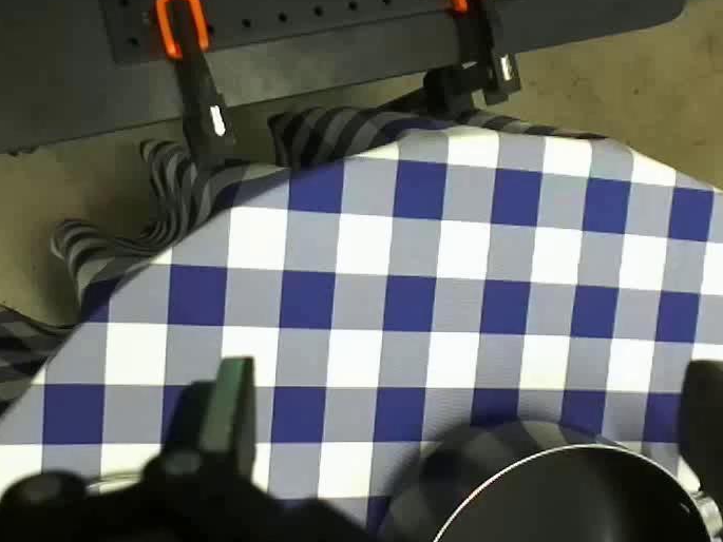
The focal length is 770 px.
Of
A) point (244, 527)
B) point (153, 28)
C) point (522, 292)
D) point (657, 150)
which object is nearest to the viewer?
point (244, 527)

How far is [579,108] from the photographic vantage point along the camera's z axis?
1.627 meters

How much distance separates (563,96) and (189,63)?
1.235 m

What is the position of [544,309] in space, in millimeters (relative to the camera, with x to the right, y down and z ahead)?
(146, 31, 631)

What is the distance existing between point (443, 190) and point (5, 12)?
327mm

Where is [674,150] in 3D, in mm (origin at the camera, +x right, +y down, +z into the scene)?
(666, -257, 1704)

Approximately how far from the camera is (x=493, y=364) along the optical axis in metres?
0.621

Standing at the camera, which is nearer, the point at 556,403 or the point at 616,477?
the point at 616,477

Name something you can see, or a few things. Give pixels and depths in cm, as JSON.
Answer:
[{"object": "pot", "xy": [582, 508], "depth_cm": 63.0}]

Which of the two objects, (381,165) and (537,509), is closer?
(381,165)

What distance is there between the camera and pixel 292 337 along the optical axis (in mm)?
572

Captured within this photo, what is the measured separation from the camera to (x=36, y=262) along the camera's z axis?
49.54 inches

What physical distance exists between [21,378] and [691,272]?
569 millimetres

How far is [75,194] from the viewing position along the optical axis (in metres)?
1.267

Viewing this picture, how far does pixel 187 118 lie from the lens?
1.753 feet

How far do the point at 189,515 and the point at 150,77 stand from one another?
1.540 ft

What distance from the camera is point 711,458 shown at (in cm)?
15.0

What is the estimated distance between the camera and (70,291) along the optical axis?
127.5 cm
